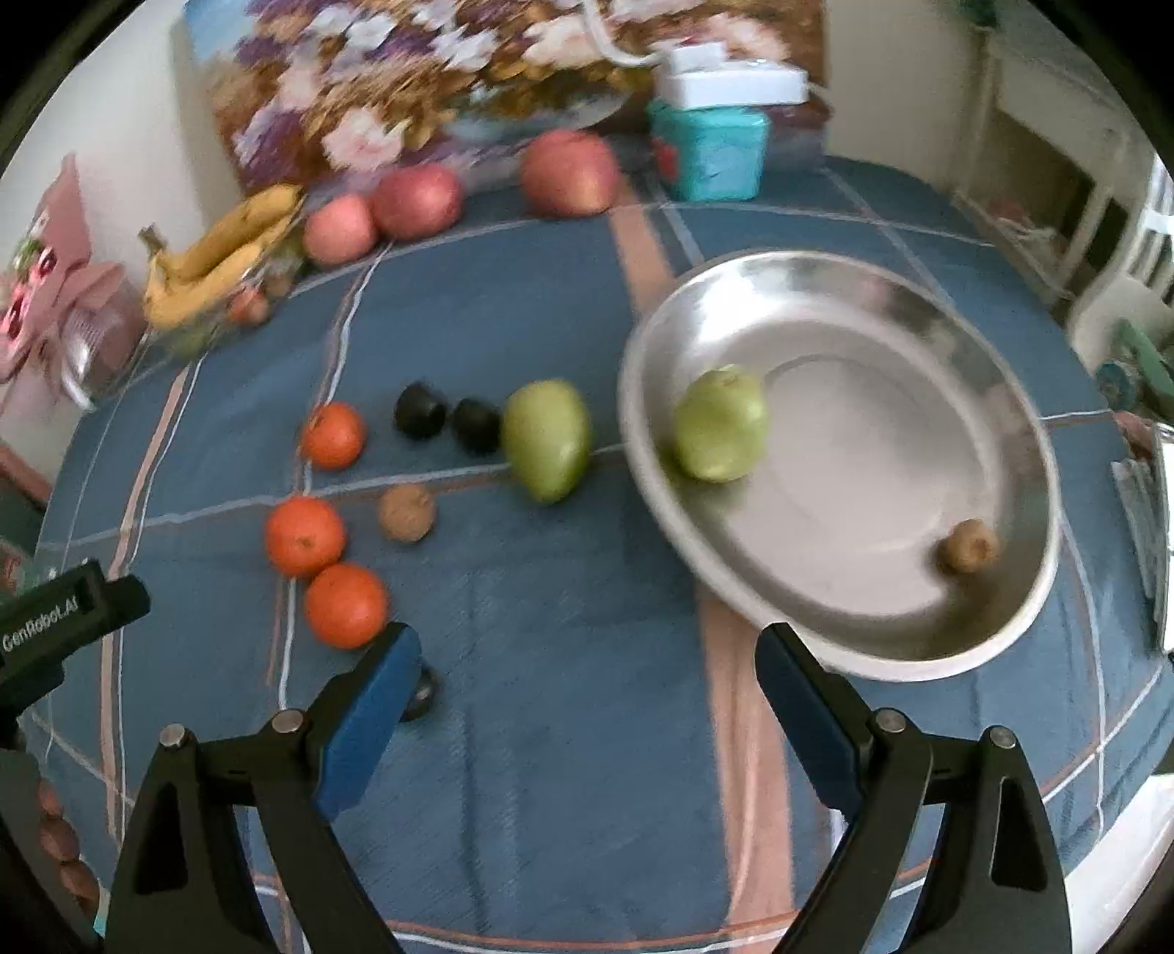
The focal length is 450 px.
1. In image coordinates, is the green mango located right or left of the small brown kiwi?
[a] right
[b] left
b
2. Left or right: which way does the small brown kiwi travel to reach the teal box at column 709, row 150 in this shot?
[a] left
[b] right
a
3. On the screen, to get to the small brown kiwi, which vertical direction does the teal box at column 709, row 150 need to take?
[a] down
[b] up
a
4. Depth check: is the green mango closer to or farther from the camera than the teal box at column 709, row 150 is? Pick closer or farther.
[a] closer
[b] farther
a
